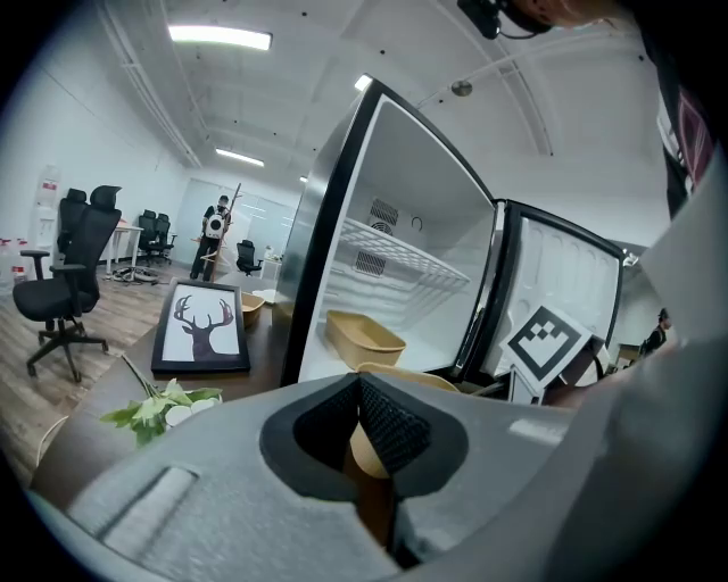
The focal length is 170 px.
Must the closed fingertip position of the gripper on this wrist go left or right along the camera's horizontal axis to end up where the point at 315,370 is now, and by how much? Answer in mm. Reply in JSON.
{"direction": "left", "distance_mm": 71}

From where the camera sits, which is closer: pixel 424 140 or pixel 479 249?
pixel 424 140

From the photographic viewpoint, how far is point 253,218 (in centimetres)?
370.9

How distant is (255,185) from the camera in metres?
3.597

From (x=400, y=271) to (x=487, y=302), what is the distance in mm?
255

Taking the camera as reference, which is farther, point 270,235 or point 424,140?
point 270,235

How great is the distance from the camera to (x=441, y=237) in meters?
0.481

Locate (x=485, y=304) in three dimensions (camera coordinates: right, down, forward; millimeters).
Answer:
(300, 37, 359)

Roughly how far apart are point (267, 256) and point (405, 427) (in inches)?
173.67

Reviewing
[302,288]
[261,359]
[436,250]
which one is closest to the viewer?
[302,288]

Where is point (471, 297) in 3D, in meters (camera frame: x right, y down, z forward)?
(0.277, 0.022, 0.384)

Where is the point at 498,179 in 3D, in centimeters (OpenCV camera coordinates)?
(216.8, -172.1, 197.7)

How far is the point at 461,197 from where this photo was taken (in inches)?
14.12

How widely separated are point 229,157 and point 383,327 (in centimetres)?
555.3

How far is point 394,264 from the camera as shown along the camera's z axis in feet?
1.636

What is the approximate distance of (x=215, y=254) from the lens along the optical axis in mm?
2215

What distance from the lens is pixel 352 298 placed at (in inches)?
17.90

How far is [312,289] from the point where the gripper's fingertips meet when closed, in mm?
108

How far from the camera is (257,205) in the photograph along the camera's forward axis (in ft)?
12.175

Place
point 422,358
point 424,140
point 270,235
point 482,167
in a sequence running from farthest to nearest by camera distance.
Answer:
point 270,235
point 482,167
point 422,358
point 424,140

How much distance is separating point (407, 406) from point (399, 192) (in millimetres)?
480

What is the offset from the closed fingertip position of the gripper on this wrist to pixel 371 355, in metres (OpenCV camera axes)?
(0.009, 0.048, 0.140)

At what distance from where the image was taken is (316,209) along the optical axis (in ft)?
0.592

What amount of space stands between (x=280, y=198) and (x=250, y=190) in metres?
0.798

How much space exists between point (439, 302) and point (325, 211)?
0.405 meters

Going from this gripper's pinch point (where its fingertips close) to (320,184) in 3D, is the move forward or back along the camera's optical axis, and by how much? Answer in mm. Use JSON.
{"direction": "forward", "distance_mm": 95}

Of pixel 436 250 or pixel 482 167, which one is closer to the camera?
pixel 436 250
